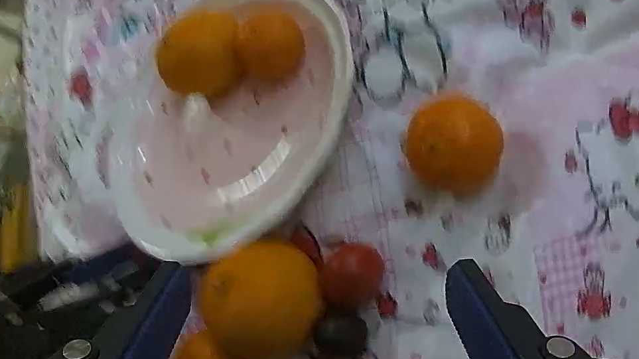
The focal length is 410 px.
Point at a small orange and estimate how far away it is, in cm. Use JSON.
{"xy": [454, 141], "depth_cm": 15.5}
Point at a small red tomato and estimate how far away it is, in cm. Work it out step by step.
Pixel: (351, 276)
Opposite edges: (320, 276), (383, 276)
Size in the image = 383 - 320 = 63 px
Real size ~ 2.9 cm
Distance = focal length * real size / size in the image = 410 * 2.9 / 63 = 18.9 cm
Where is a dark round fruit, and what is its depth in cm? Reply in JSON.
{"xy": [340, 336], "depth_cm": 17.4}
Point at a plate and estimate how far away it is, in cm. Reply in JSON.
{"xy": [203, 180], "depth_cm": 26.2}
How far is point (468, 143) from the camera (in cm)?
15.4
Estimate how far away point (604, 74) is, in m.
0.153
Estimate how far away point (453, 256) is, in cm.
17.1
